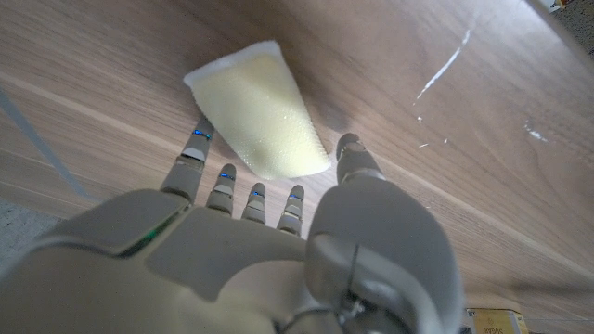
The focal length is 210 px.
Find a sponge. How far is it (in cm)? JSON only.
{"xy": [264, 110], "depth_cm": 14.1}
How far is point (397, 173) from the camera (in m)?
0.188
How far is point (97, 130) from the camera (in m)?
0.213
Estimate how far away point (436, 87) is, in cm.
12.3
